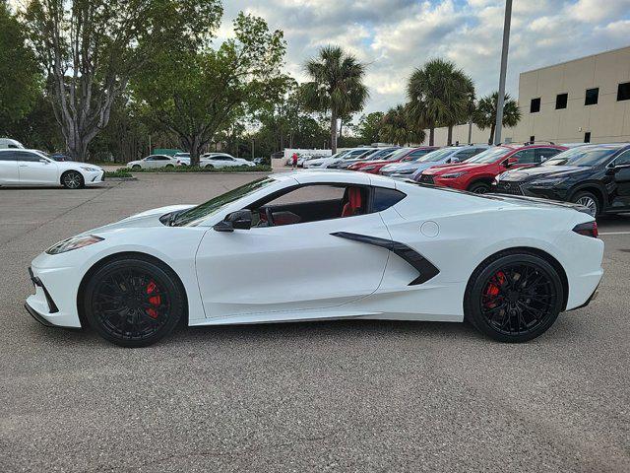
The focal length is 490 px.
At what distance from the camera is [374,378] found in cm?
320

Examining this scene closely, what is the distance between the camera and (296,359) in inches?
137

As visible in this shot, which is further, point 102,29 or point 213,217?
point 102,29

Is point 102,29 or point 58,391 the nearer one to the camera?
point 58,391

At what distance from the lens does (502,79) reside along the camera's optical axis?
1786 centimetres

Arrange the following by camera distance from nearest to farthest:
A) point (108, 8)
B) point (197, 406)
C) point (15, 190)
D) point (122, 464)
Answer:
point (122, 464) < point (197, 406) < point (15, 190) < point (108, 8)

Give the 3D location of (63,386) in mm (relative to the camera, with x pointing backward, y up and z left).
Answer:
(-3055, -942, 1578)

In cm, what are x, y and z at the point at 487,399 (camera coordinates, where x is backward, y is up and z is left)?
(-296, -99, -105)

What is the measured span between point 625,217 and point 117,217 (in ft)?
37.1

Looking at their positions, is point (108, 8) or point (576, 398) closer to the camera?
point (576, 398)

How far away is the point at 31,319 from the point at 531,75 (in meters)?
45.8

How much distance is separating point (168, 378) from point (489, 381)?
6.88 feet

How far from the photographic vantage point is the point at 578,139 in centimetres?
3766

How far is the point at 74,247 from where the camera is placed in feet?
11.8

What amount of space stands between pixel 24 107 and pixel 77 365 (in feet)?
143

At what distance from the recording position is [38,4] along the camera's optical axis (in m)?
20.3

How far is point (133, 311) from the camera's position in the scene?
356cm

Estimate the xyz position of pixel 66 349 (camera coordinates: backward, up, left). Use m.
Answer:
(-3.59, -0.83, 1.83)

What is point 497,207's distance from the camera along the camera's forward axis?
3.91 m

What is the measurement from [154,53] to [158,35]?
84 centimetres

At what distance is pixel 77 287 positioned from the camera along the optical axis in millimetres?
3506

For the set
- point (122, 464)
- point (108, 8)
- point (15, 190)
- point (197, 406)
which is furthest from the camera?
point (108, 8)

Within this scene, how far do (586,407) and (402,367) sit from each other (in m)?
1.12
